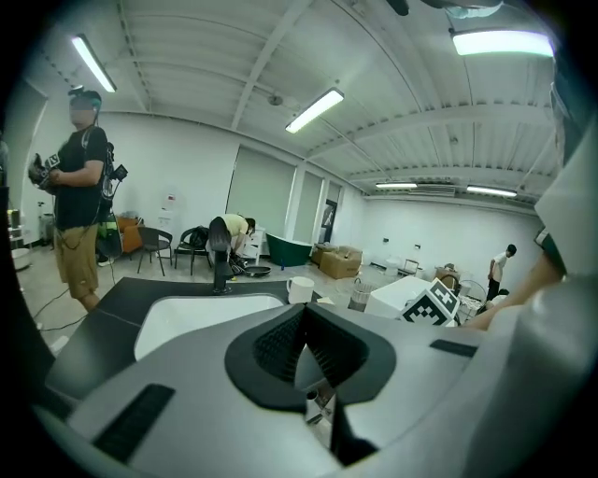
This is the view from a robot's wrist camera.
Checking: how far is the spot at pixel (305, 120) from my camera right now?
1.75 metres
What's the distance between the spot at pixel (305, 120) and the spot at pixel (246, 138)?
1.67 metres
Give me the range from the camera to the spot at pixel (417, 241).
3.75 metres
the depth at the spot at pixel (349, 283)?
2.80 metres
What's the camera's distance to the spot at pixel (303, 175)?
3.68 metres
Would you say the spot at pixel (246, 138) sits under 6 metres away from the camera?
Yep
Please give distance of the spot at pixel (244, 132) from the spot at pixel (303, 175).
1.82 metres
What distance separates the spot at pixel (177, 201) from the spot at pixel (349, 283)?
3.86 metres
